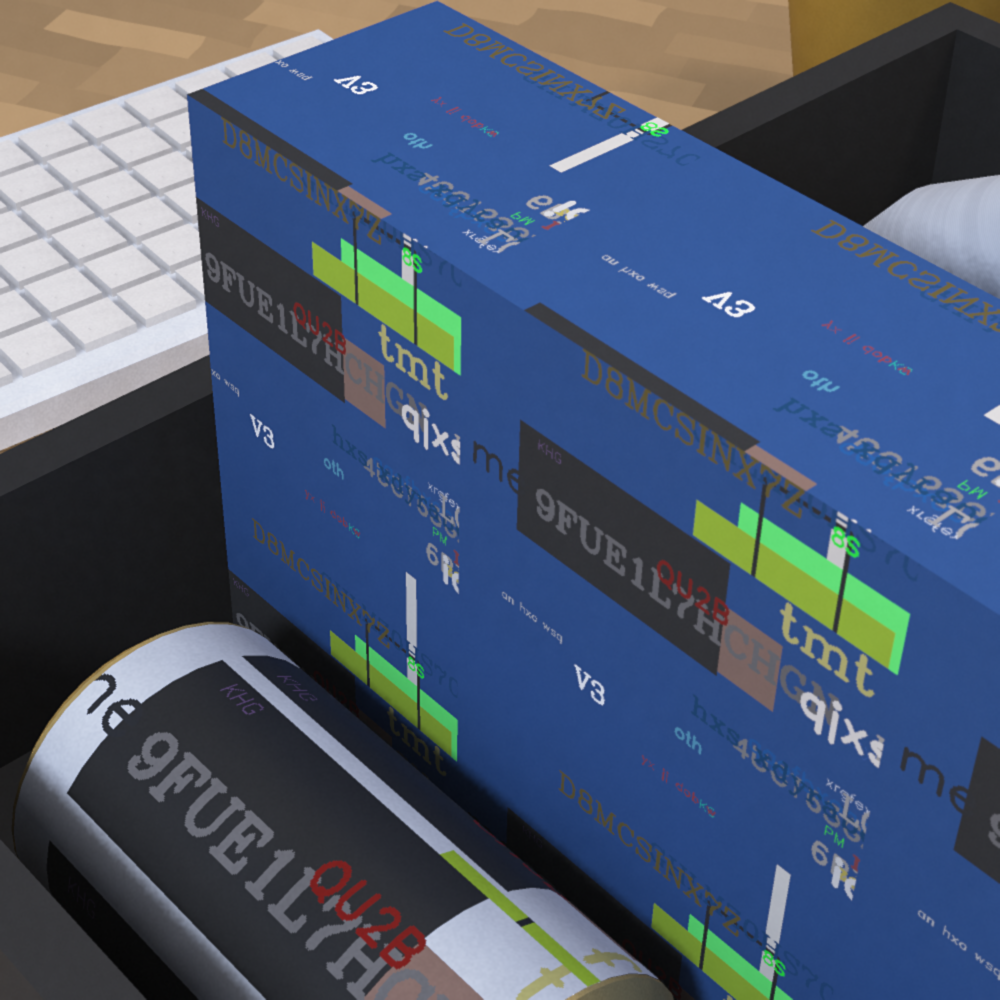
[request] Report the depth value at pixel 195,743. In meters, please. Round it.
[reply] Looks like 0.37 metres.
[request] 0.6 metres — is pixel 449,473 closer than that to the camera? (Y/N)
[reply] Y
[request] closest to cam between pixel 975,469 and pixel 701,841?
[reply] Pretty sure it's pixel 975,469.
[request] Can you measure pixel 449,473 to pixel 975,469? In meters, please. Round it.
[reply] Approximately 0.10 metres.
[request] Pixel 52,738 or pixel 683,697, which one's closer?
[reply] That's pixel 683,697.
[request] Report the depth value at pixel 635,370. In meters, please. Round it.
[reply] Looks like 0.30 metres.
